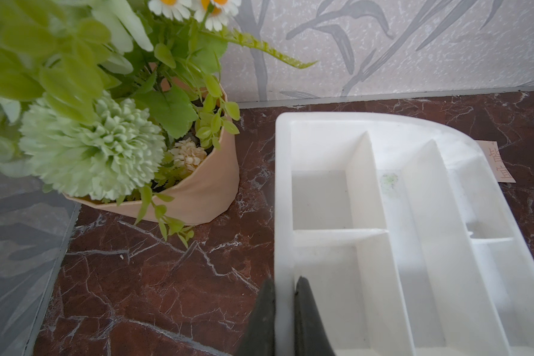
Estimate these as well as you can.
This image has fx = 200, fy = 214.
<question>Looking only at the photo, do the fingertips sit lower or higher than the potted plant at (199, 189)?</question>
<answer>lower</answer>
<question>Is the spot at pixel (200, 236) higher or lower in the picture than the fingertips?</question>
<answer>higher</answer>
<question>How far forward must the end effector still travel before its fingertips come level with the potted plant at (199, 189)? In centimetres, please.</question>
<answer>14cm</answer>
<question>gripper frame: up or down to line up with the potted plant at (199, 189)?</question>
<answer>down</answer>
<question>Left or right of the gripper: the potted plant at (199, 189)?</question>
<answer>left</answer>
